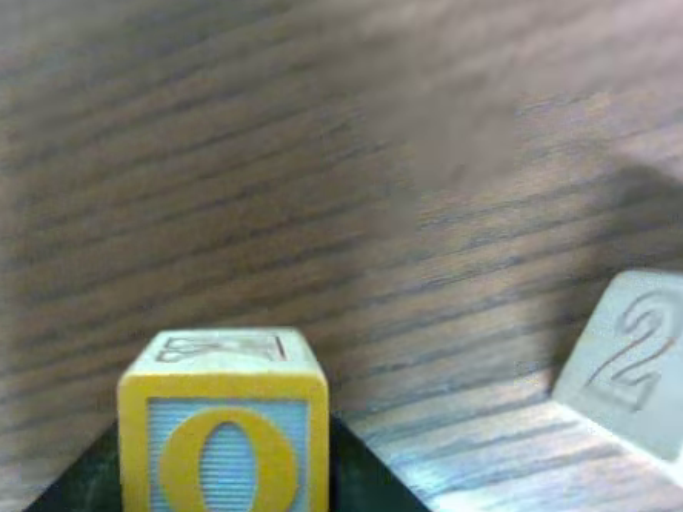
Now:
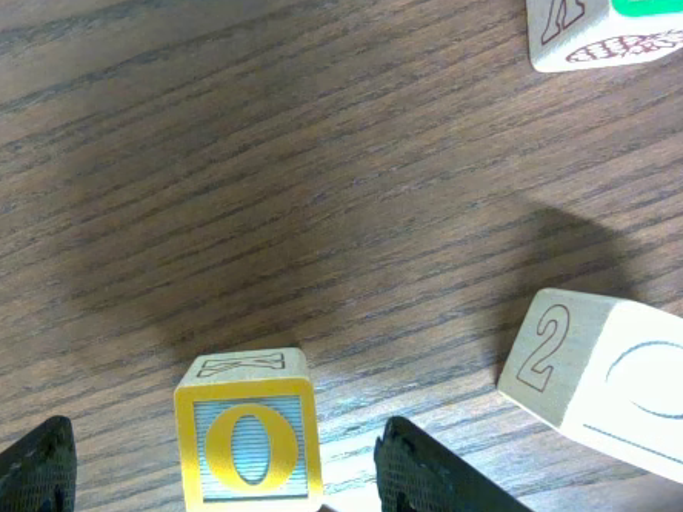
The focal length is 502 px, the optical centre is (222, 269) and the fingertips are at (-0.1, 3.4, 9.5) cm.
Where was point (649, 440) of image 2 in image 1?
out of view
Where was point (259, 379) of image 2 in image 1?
[248, 372]
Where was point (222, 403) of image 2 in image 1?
[191, 403]
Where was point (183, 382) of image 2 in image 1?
[135, 367]
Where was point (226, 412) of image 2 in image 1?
[196, 417]
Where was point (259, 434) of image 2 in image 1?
[242, 451]
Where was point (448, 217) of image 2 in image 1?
[509, 168]
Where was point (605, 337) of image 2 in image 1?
out of view
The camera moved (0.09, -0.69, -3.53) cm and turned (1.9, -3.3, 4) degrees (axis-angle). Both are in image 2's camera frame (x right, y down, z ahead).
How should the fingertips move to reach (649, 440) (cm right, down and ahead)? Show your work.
Match in image 1: out of view, so can't triangulate
Depth by eye ≈ 9.6 cm
Right of the camera = (x - centre x) · depth / focal length = (649 - 222) · 9.6 / 502 = 8.2 cm
Down from the camera = (y - centre y) · depth / focal length = (440 - 269) · 9.6 / 502 = 3.3 cm
From the fingertips = (right, down, depth) - fingertips = (8.2, 3.3, 9.6) - (-0.1, 3.4, 9.5) = (8.3, -0.1, 0.1) cm
Between the fingers? no
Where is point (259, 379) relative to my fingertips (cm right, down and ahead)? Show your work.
Match in image 1: (248, 372)
Lens distortion: small
With the camera's turn undone = (248, 372) rotated by (-1.9, 3.3, -4) degrees = (285, 387)
Disparity in x = 285 - 259 = 26 px
Pixels from centre = 285 - 222 = 63 px
Depth = (focal length · move right - pixels from centre · move ahead) / disparity = (502 · 0.09 - 63 · (-3.53)) / 26 = (45.18 - (-222.39)) / 26 = 267.57 / 26 = 10.3 cm
Right of the camera = (x - centre x) · depth / focal length = (259 - 222) · 10.3 / 502 = 0.8 cm
Down from the camera = (y - centre y) · depth / focal length = (379 - 269) · 10.3 / 502 = 2.3 cm
From the fingertips = (right, down, depth) - fingertips = (0.8, 2.3, 10.3) - (-0.1, 3.4, 9.5) = (0.9, -1.1, 0.8) cm
Between the fingers? maybe
